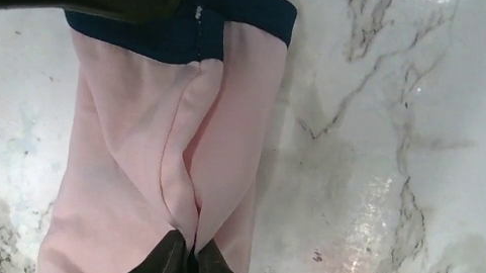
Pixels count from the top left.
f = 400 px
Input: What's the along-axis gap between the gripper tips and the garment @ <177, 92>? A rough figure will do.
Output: About 4 cm.
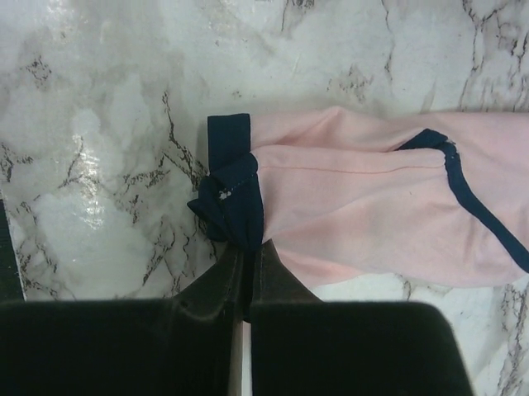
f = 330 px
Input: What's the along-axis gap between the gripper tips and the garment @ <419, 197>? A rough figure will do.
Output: About 2 cm.
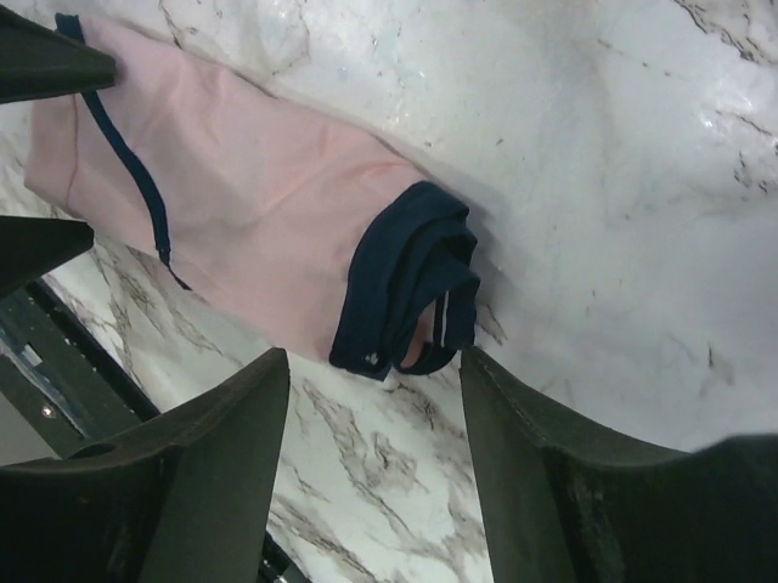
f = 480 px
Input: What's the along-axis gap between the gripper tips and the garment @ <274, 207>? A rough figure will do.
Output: About 6 cm.
